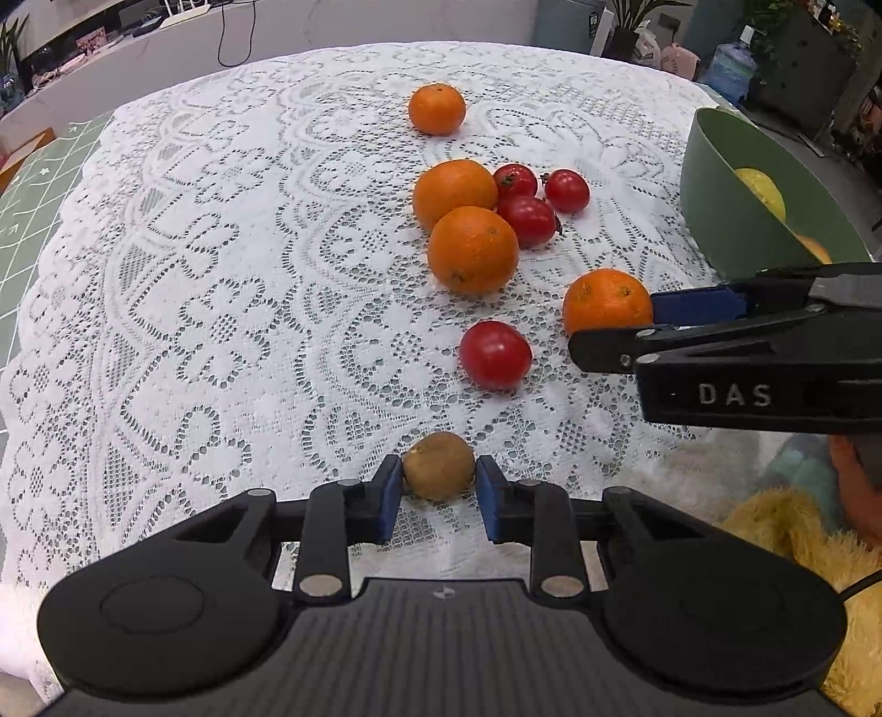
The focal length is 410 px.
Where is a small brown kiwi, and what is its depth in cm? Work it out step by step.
Location: (439, 464)
Opposite edges: (410, 487), (468, 446)
Span in the image = √((468 − 410)² + (487 − 446)²) = 71 px
Actual span ≈ 2.6 cm
Distance = focal length × actual span ÷ span in the image = 410 × 2.6 ÷ 71 = 15.0 cm
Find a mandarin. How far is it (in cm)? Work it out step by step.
Location: (473, 245)
Opposite edges: (427, 250), (518, 250)
Span in the image = 518 − 427 = 91 px
Actual span ≈ 4.3 cm
Distance = focal length × actual span ÷ span in the image = 410 × 4.3 ÷ 91 = 19.4 cm
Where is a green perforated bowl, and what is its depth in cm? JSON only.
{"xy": [742, 240], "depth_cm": 19.8}
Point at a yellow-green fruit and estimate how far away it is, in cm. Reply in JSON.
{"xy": [758, 180], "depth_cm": 22.6}
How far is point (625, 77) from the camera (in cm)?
43.1
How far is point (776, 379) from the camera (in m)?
0.072
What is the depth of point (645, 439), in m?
0.186
